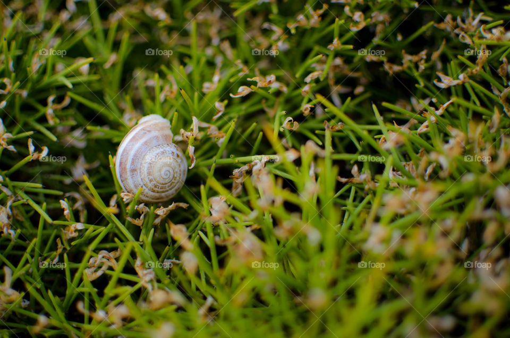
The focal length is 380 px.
How far is the spot at pixel (437, 24) from the snail shell at (150, 160)? A rough figure will do. Don't use digits.
=> Seventy-one millimetres.
How far is the snail shell at (150, 160) from where the picture was taken? A rough figure will do. Don't use digits.
=> Eighty millimetres.
How far is the spot at pixel (498, 84) from the spot at pixel (10, 158)? A rough figure will do. Don't use digits.
=> One hundred five millimetres.
Can you tell how far the spot at pixel (498, 84) is from the camera? A rough figure will do. Don't use digits.
=> Seventy-three millimetres.
distance camera the spot at pixel (10, 158)
A rough figure will do. Don't use digits.
=> Eighty-nine millimetres.
For this image, determine the depth of the spot at pixel (437, 24). A rough figure will do. Don't use digits.
=> Eighty-seven millimetres.
The spot at pixel (1, 219) is how far from the camera? A rough figure will do. Don't use digits.
=> Seventy-five millimetres.
